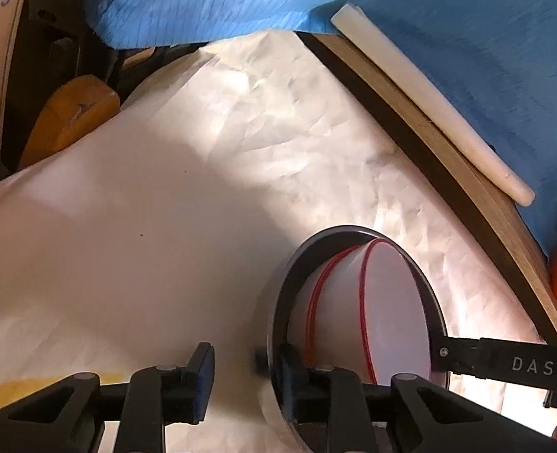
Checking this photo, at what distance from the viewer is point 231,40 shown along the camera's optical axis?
24.9cm

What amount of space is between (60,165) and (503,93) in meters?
0.33

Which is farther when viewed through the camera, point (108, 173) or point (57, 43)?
point (57, 43)

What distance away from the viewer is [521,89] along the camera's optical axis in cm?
25.6

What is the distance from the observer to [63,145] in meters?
0.14

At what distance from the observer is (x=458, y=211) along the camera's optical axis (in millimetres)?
319

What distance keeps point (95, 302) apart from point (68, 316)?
1.4cm

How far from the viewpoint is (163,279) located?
169mm

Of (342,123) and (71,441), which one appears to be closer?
(71,441)

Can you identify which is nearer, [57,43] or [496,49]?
[57,43]

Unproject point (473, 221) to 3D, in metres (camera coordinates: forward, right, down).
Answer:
(0.316, 0.181, -0.008)

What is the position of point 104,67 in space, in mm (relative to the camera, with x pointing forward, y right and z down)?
(156, -82, -79)

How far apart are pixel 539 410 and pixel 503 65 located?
0.38m

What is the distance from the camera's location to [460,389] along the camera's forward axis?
0.26 meters

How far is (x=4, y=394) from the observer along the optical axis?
10.3cm

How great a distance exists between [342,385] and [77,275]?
0.11 m

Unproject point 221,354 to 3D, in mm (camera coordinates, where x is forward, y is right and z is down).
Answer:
(171, -27, 61)

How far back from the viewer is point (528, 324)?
1.157 ft

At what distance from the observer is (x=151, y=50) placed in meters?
0.21

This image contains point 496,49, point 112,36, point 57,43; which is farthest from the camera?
point 496,49

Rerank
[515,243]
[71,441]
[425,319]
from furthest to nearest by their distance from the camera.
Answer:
[515,243] > [425,319] > [71,441]

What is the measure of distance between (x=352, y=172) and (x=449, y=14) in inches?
5.92
